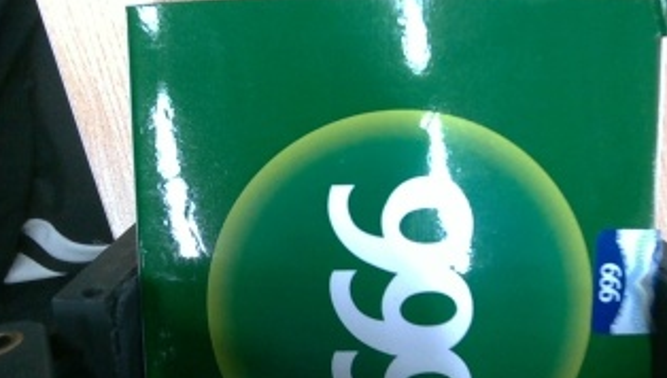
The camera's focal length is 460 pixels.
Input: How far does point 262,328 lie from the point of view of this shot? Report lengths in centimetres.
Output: 7 cm or so.
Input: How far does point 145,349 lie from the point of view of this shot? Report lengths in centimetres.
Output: 7 cm or so.
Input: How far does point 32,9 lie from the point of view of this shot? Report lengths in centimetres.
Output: 20 cm or so.
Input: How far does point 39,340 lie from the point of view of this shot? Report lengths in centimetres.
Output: 6 cm or so.
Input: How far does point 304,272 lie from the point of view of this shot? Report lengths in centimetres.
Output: 7 cm or so.
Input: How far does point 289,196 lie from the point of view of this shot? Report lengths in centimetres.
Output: 7 cm or so.
